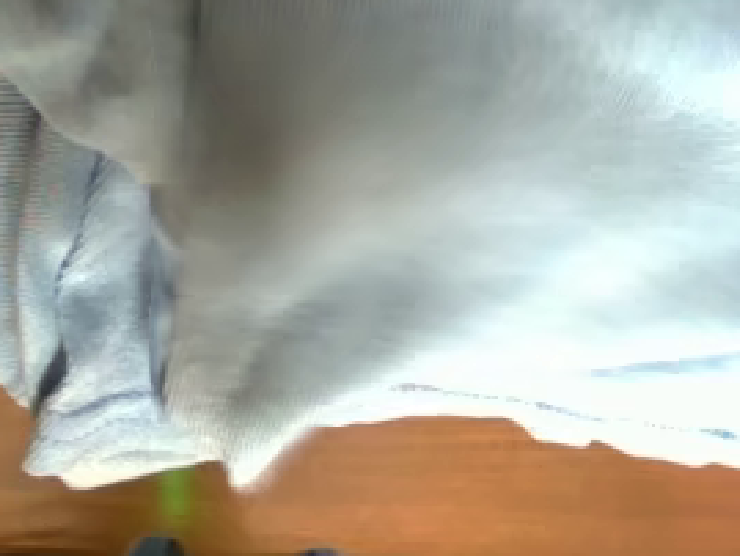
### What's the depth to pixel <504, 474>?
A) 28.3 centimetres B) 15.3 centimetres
A

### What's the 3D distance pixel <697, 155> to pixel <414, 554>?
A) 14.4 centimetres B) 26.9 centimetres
B

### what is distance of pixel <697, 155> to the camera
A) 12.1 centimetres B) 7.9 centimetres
A

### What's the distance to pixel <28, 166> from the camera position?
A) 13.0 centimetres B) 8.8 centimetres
A

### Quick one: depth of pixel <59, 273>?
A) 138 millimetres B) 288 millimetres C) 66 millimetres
A

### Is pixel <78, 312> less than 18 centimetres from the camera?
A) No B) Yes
B

